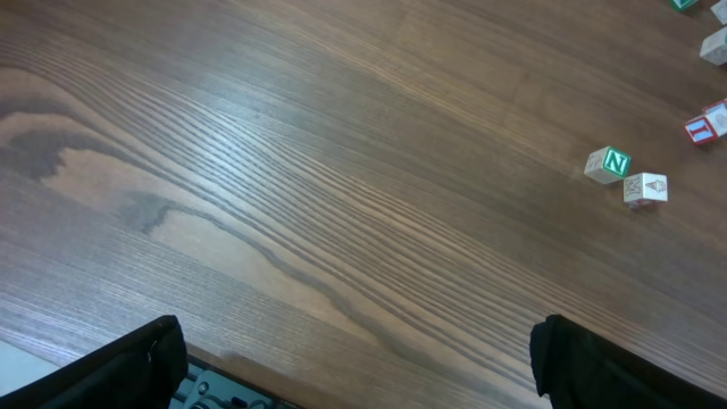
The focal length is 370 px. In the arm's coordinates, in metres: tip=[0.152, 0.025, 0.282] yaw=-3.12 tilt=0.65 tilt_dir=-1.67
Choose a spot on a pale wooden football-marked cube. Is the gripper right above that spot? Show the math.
Pale wooden football-marked cube: pixel (607, 165)
Spot straight below the gripper: (336, 289)
Offset right in the image ≈ 0.297 m
Offset up in the image ≈ 0.138 m
Image right, in the arm's axes = (cos(yaw), sin(yaw)) = (cos(-3.12), sin(-3.12)) = (-1.000, -0.022)
Image up, in the arm's axes = (-sin(yaw), cos(yaw)) = (0.022, -1.000)
Move = offset right · image right + offset up · image up = 0.297 · (-1.000, -0.022) + 0.138 · (0.022, -1.000) = (-0.294, -0.145) m
New position = tip + move = (0.152, 0.025) + (-0.294, -0.145) = (-0.142, -0.120) m
Length of the move = √((-0.294)² + (-0.145)²) = 0.328 m
Lined up (within 0.02 m)? 0.328 ≥ 0.02, so no
